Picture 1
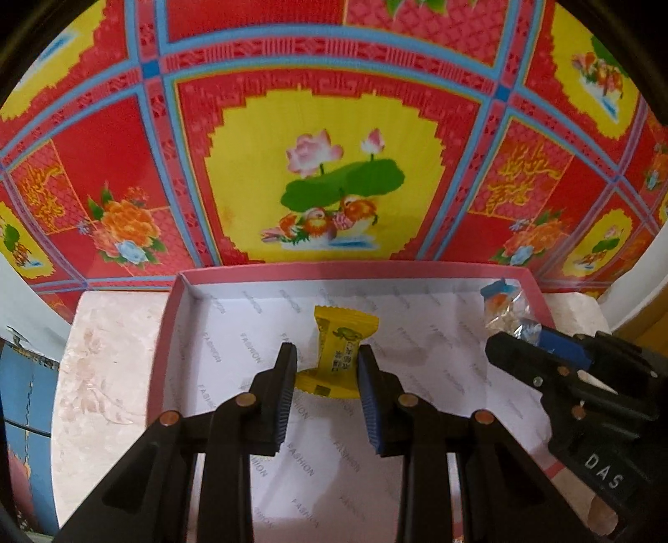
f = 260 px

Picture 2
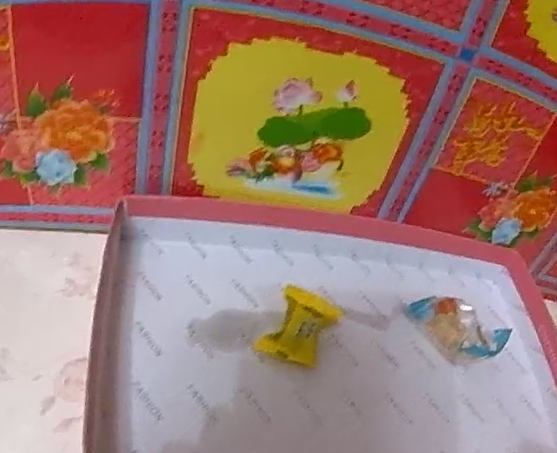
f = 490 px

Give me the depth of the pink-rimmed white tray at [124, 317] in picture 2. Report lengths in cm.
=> 24.1 centimetres.
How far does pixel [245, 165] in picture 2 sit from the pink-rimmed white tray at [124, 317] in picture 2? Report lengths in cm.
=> 10.7 centimetres.
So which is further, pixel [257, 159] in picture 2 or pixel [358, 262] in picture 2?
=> Pixel [358, 262] in picture 2.
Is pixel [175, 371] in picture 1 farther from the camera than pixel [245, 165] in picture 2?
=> No.
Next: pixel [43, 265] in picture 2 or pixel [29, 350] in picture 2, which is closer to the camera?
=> Pixel [29, 350] in picture 2.
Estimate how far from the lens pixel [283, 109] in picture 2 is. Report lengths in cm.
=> 25.2 centimetres.
